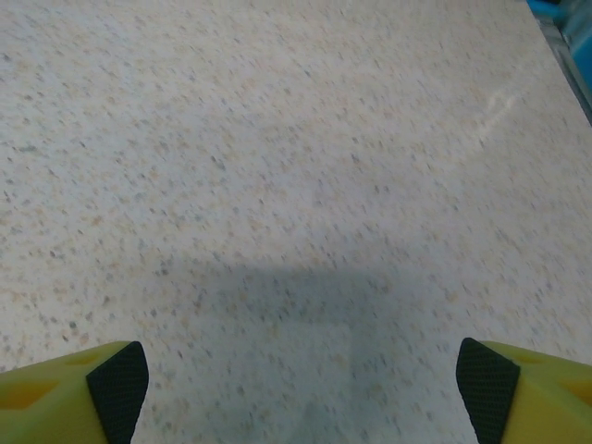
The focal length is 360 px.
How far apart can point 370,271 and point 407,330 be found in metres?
0.035

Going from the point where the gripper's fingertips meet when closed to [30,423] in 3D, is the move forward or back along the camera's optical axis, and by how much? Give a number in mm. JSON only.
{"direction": "back", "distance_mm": 37}

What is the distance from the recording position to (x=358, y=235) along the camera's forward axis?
0.674ft

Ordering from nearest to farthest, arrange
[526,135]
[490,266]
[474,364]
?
[474,364], [490,266], [526,135]

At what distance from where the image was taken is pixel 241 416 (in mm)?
151

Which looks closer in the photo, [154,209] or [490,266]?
[154,209]

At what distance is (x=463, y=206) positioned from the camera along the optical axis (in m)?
0.231

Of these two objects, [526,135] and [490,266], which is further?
[526,135]

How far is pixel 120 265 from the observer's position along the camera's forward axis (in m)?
0.171

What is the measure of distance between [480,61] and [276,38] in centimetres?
18.3

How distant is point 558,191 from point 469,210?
82 mm

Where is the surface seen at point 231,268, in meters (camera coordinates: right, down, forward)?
(-0.033, 0.021, 0.181)

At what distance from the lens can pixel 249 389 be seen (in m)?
0.156

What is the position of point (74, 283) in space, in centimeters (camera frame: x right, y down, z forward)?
(-10.1, 2.6, 16.3)

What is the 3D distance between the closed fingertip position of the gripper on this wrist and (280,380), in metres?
0.076

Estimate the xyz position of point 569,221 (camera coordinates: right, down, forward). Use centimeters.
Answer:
(18.5, -0.3, 24.3)

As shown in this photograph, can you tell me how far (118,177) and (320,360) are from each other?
0.141 m

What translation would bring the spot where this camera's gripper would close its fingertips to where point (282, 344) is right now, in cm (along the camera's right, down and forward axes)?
(-0.8, 2.1, 7.5)

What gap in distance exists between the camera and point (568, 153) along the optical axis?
11.00 inches

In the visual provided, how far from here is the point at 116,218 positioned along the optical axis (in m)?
0.182

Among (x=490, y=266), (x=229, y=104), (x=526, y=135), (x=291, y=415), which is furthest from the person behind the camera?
(x=526, y=135)

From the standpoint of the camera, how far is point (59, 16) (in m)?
0.245

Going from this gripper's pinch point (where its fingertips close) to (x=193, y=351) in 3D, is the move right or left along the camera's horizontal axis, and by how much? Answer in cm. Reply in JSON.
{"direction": "left", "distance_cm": 4.7}

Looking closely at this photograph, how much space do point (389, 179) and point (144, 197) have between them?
0.478 ft

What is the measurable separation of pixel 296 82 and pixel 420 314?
176 mm

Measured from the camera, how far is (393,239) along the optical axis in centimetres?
20.9

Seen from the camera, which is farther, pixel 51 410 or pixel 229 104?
pixel 229 104
